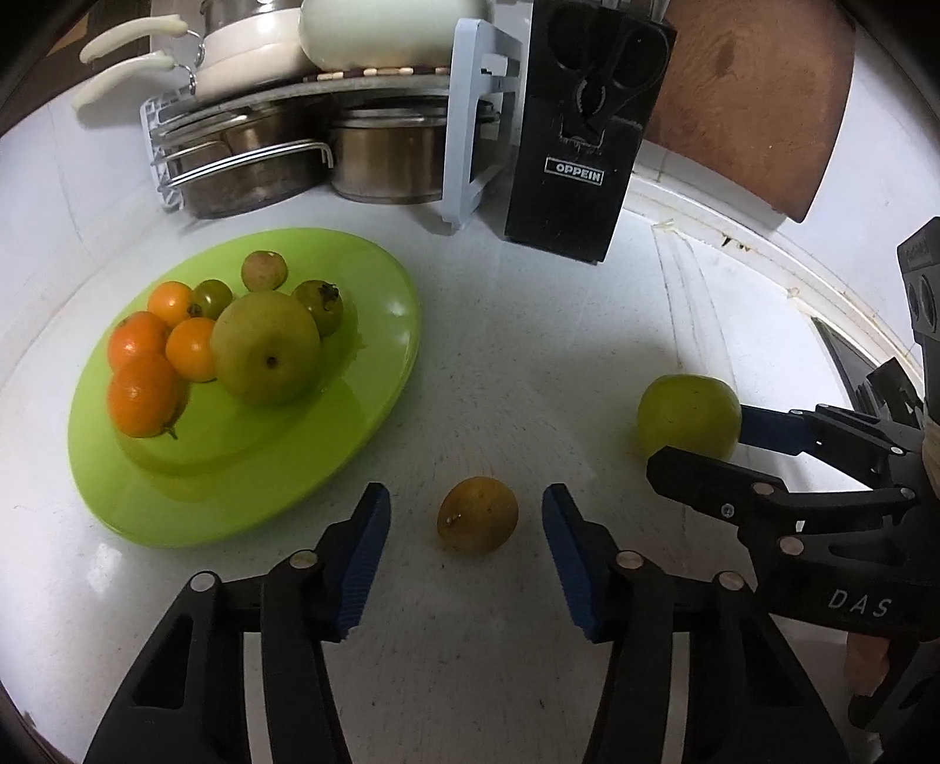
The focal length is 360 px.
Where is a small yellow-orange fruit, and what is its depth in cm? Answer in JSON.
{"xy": [476, 516], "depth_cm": 11.1}
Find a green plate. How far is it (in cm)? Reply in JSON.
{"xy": [376, 329], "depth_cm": 17.0}
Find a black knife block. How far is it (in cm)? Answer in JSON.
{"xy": [573, 147], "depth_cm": 19.9}
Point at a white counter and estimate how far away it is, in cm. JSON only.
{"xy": [529, 353], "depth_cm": 19.0}
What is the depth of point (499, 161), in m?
0.321
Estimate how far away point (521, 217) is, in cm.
24.6
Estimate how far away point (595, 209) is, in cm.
22.5
